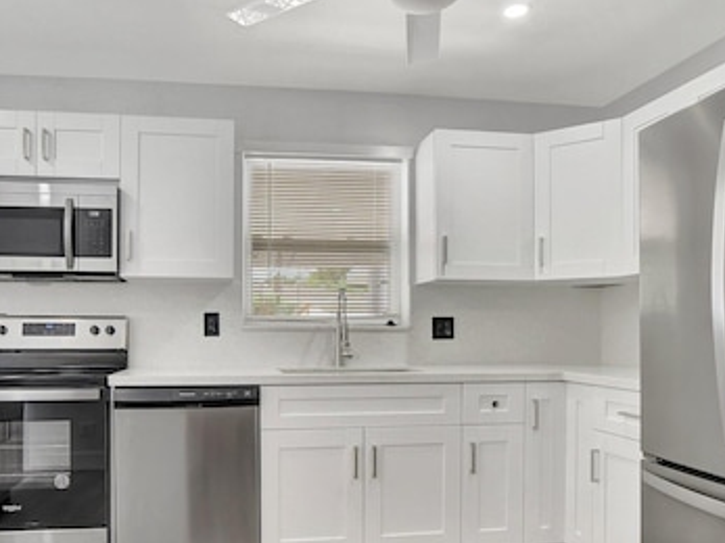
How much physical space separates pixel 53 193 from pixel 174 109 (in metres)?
0.86

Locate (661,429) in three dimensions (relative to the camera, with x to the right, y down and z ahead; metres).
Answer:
(0.97, 0.53, 1.95)

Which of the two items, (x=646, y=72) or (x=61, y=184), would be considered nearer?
(x=61, y=184)

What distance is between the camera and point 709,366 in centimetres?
176

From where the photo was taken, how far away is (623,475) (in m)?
2.42

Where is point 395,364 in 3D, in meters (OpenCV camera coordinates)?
(0.18, 0.54, 3.29)

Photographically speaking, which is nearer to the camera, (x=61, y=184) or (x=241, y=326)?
(x=61, y=184)

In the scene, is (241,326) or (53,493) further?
(241,326)

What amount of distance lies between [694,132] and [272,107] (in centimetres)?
213

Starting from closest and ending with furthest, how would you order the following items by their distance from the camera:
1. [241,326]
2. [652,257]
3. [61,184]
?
[652,257]
[61,184]
[241,326]

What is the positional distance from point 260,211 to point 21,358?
1.45m

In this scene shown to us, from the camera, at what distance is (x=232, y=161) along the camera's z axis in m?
2.94

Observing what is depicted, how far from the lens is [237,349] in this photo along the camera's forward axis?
3.13 m

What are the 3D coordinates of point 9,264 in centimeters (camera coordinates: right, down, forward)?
(-161, -3, 254)

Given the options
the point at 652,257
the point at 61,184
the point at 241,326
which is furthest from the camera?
the point at 241,326

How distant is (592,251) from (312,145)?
1565mm

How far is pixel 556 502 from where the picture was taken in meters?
2.80

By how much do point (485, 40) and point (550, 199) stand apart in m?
0.85

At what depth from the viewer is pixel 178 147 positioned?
2843mm

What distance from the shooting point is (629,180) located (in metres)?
2.86

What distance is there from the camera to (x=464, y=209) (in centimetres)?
316

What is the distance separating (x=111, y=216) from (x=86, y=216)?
113 millimetres

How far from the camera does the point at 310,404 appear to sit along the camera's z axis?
2590 millimetres
